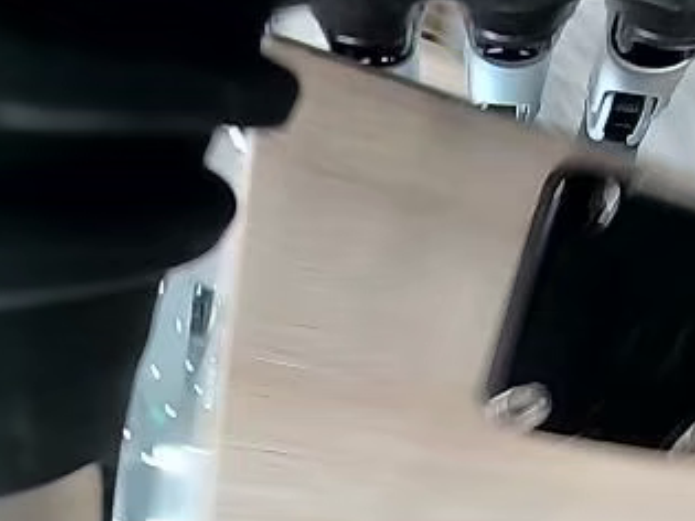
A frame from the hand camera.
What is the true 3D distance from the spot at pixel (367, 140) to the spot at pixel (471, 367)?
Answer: about 40 mm
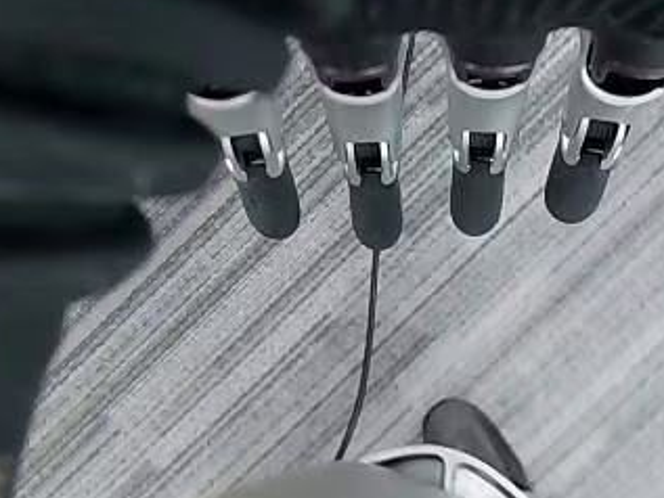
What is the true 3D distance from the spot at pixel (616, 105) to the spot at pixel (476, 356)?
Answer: about 503 mm
